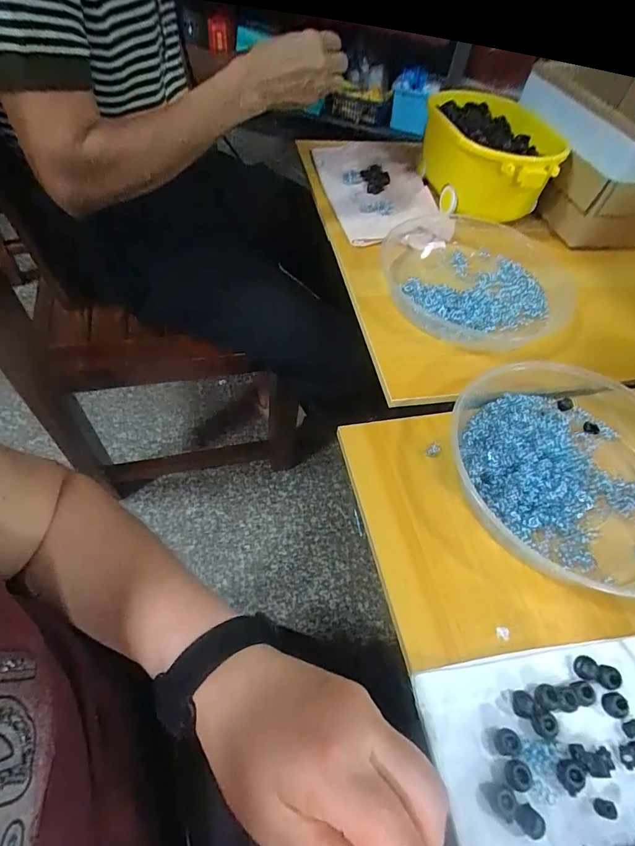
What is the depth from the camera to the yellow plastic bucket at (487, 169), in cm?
67.9
